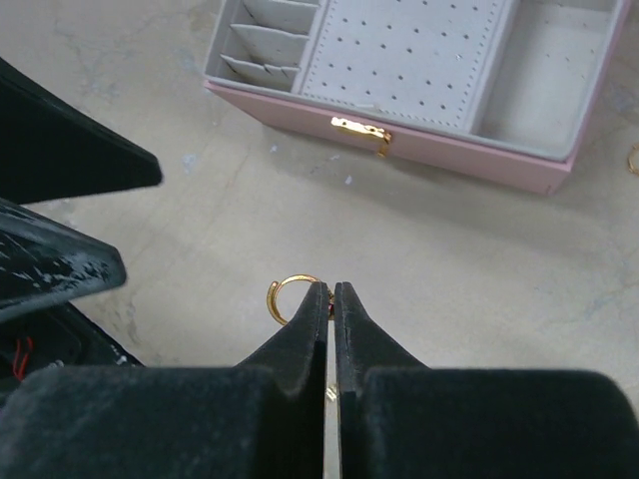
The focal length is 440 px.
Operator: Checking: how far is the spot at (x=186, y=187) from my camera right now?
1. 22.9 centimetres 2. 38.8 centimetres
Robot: 2
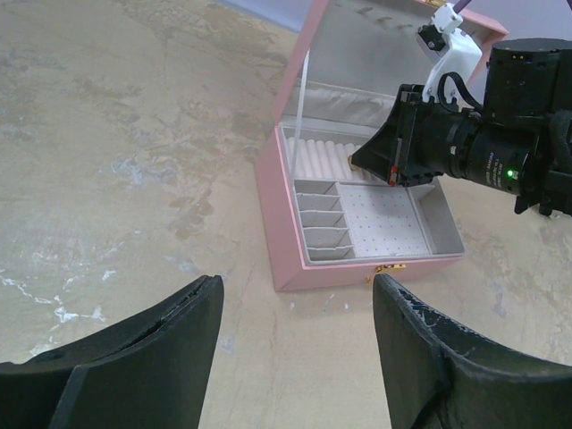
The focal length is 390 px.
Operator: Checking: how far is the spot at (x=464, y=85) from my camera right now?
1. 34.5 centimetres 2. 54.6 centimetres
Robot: 1
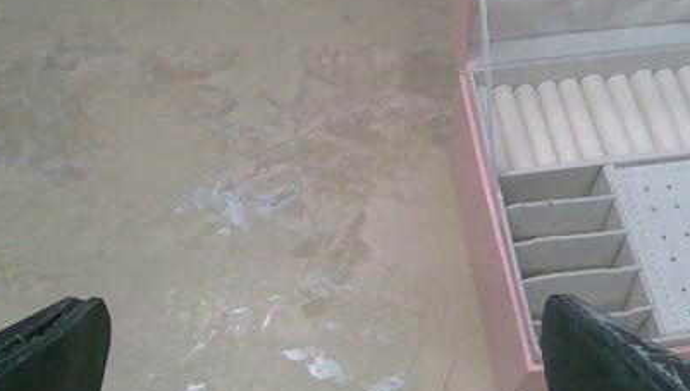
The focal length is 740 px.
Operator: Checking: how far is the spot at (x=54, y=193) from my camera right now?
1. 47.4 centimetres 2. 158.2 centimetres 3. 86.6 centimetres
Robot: 1
